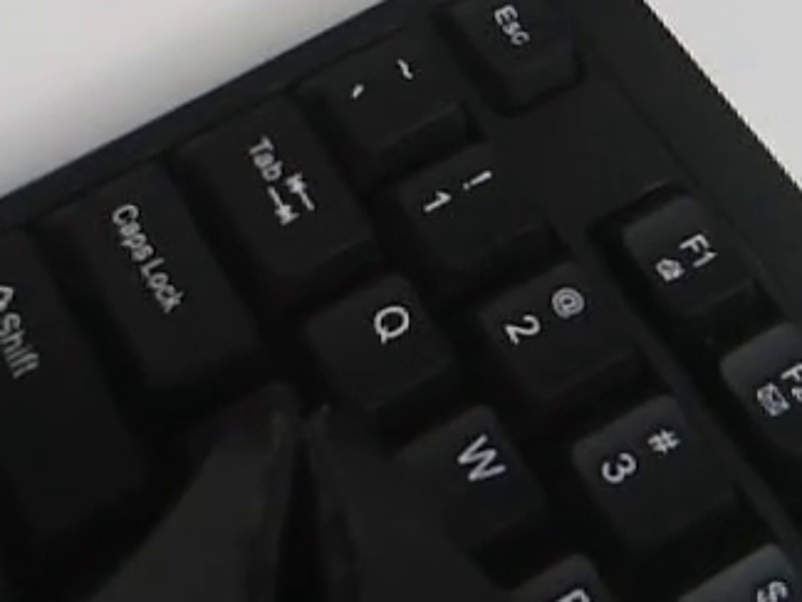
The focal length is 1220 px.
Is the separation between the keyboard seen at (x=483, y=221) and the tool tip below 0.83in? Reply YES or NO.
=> NO
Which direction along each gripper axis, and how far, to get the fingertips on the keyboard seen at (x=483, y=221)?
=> 0.9in to the right / 0.8in up / 1.6in forward
